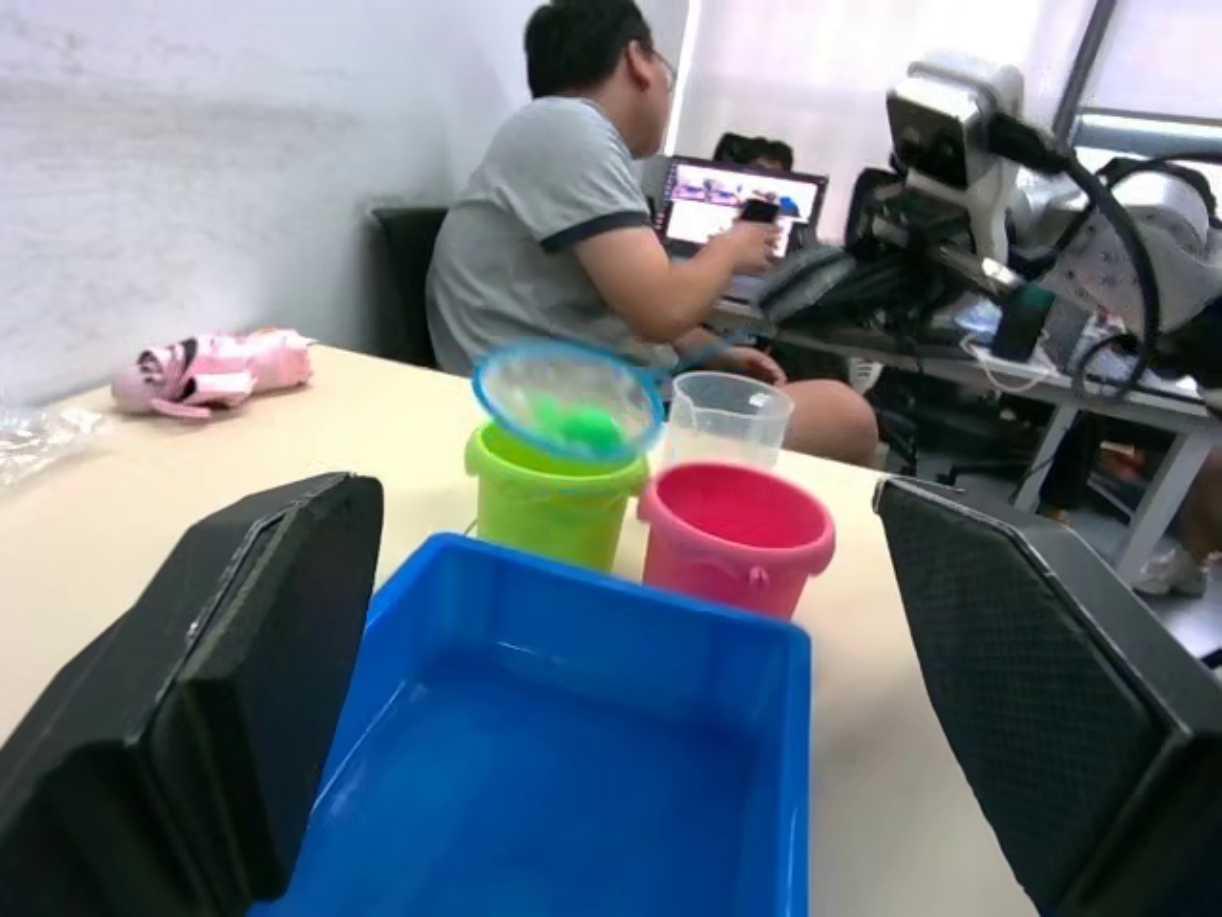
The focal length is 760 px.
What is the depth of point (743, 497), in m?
0.51
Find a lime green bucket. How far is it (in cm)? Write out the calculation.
Location: (554, 507)
Edges: (480, 482), (624, 515)
Size in pixels = √((624 - 480)² + (515 - 482)²) = 148 px
Actual size ≈ 9.2 cm
Depth = focal length × actual size / size in pixels = 760 × 9.2 / 148 = 47.2 cm
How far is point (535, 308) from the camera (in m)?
1.07
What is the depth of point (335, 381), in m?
0.83
